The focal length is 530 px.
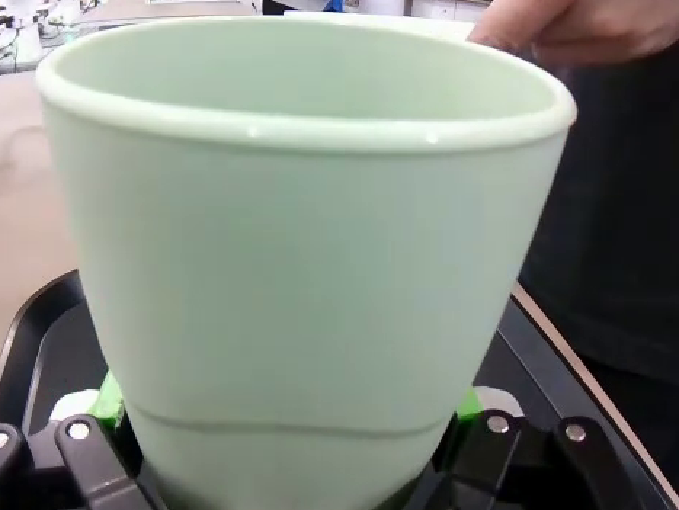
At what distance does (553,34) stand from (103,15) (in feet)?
5.837

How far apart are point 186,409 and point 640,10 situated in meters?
0.201

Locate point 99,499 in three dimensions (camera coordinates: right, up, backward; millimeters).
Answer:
(-40, -42, -76)

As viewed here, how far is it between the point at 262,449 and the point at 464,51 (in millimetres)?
88

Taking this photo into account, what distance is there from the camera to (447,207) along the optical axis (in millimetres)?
60

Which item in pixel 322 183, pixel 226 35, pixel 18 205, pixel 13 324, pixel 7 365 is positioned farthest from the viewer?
pixel 18 205

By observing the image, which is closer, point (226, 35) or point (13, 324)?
point (226, 35)

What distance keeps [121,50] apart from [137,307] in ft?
0.191

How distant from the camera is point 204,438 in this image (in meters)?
0.084

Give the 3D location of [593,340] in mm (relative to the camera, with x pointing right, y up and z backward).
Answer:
(163, -55, -306)

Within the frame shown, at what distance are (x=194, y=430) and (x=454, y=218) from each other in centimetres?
5.5

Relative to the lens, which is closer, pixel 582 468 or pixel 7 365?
pixel 582 468

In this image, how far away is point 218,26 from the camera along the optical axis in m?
0.111

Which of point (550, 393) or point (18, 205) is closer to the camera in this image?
point (550, 393)

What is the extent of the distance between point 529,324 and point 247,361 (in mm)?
236

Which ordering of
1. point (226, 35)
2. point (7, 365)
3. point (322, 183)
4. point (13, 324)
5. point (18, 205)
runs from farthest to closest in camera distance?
point (18, 205) → point (13, 324) → point (7, 365) → point (226, 35) → point (322, 183)

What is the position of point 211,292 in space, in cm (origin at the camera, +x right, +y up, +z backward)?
(-1.6, -0.5, -6.4)

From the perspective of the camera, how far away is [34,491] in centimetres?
8.6

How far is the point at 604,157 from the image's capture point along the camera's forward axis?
0.908ft

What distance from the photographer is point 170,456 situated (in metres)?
0.092

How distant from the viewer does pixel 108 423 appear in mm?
99

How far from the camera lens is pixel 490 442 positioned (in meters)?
0.096

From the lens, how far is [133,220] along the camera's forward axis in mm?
60
